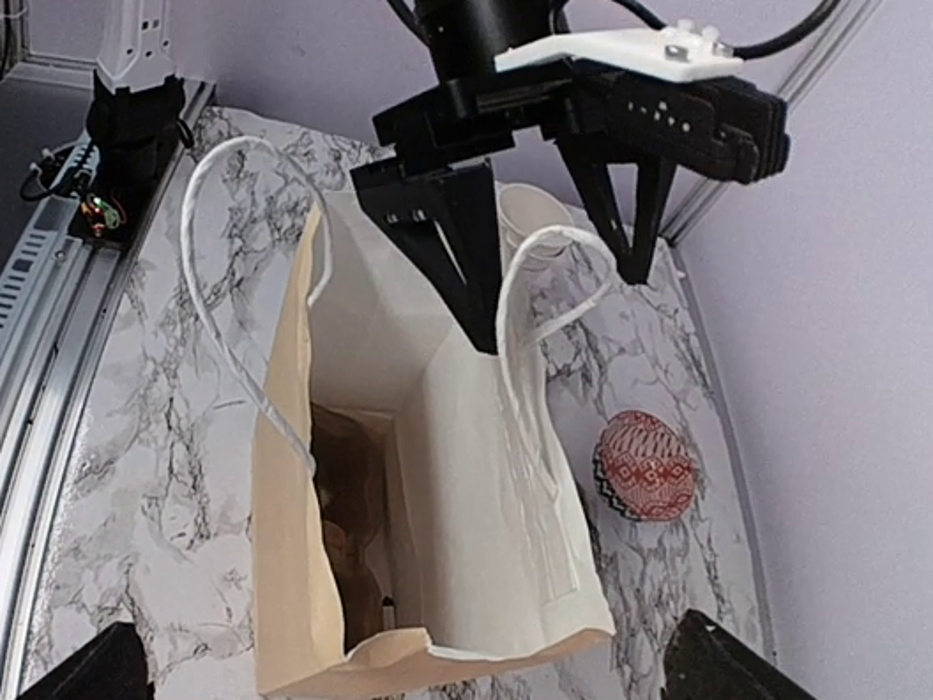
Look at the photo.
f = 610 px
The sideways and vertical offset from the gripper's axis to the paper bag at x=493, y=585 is 5 centimetres to the right and 15 centimetres down.
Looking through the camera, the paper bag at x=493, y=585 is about 30 centimetres away.
